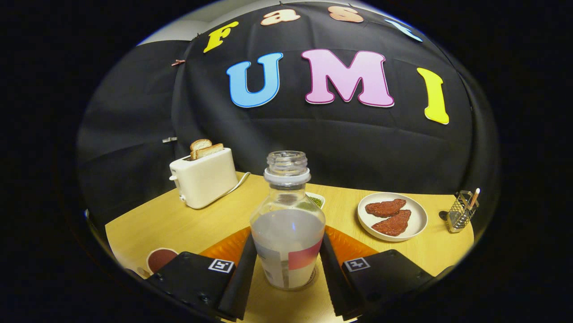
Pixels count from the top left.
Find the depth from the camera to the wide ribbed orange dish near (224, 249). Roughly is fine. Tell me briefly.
About 9 cm from the camera.

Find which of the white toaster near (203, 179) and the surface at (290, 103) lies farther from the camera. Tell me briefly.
The farther one is the surface at (290, 103).

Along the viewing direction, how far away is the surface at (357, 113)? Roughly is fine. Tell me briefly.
Estimated at 45 cm.

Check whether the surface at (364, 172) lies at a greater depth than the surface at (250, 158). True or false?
False.

